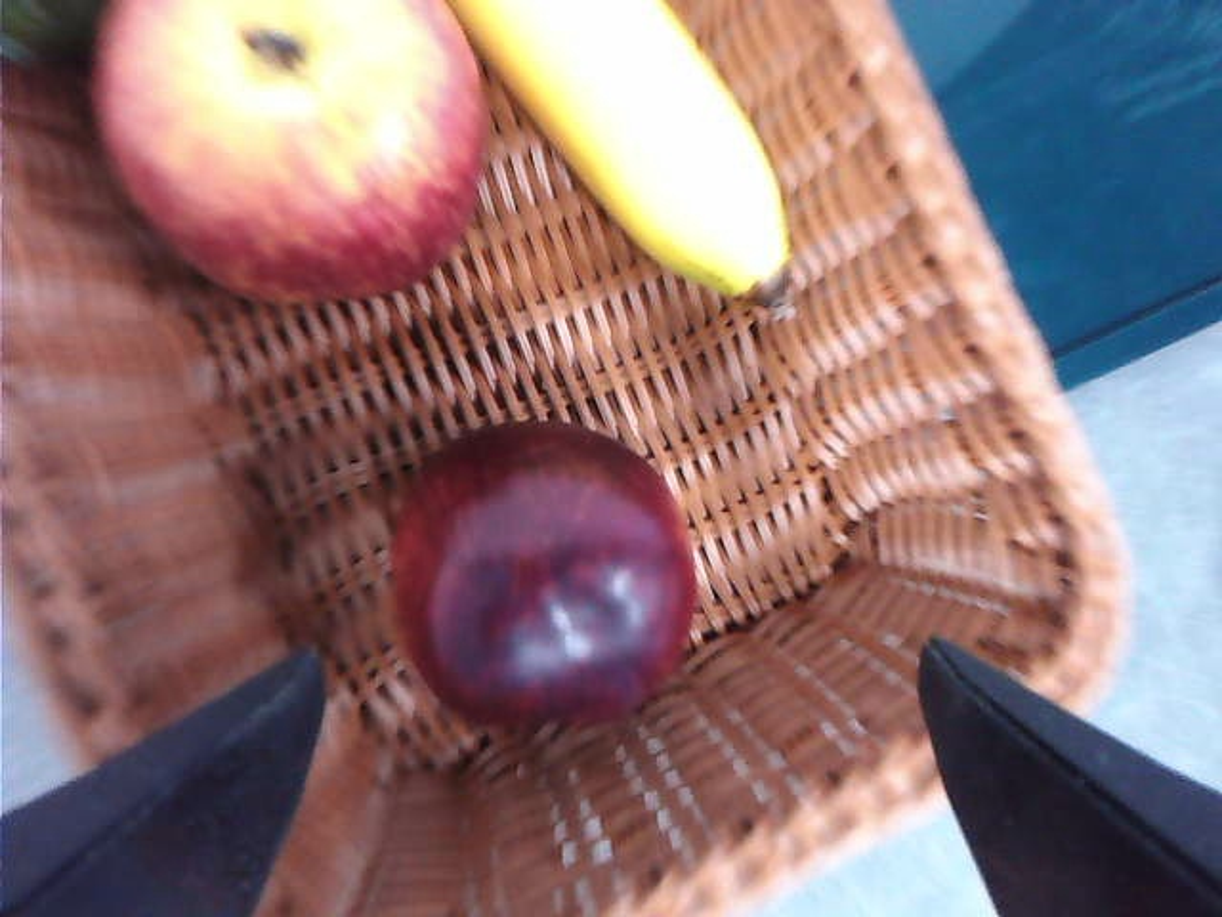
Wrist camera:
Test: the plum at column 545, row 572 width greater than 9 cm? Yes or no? No.
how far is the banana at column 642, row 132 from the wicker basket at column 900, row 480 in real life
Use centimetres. 10.0 cm.
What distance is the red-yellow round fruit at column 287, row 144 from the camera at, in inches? 5.8 in.
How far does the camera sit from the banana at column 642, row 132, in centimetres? 18.4 cm.
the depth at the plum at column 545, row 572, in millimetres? 153 mm.
